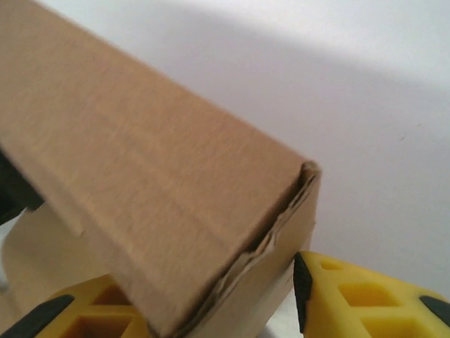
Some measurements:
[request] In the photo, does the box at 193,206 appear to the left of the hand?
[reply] Yep
